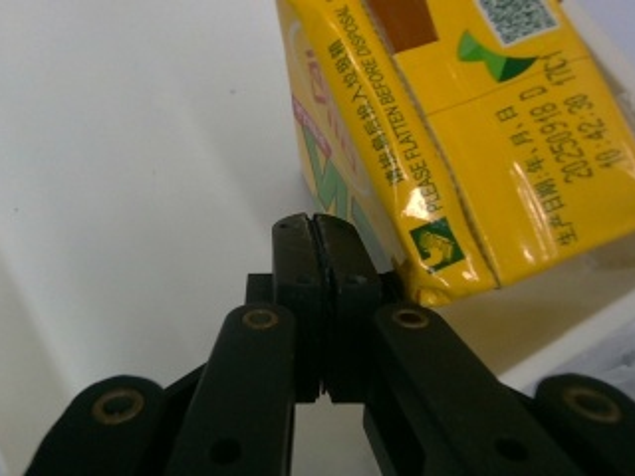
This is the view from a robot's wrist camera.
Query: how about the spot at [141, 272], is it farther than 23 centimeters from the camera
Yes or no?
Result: No
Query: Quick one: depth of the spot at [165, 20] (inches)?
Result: 7.5 inches.
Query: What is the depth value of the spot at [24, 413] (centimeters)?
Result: 15.2 centimeters.
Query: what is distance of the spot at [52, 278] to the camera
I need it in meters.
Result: Estimated at 0.175 meters.
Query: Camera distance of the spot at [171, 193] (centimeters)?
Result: Roughly 17.8 centimeters from the viewpoint.
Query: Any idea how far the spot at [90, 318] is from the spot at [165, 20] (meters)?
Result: Somewhere around 0.136 meters.
